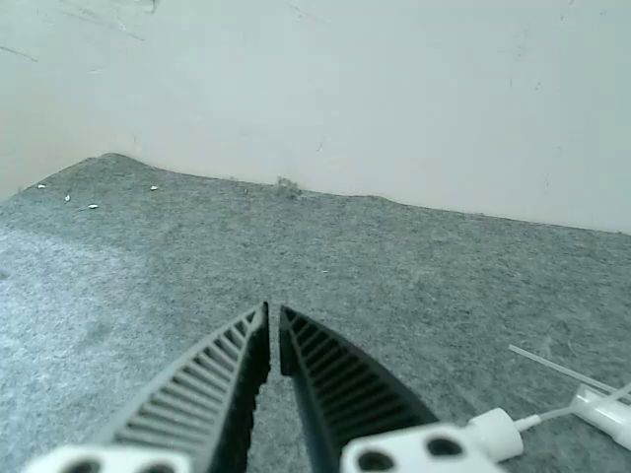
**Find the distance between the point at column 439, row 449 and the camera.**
7.4 centimetres

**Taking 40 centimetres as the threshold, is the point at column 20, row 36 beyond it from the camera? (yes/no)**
yes

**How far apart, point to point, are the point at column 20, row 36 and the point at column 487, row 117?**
53.3 centimetres

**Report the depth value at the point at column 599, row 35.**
38.1 centimetres

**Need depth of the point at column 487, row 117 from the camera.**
45.2 centimetres

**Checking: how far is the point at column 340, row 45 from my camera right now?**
44.2 centimetres

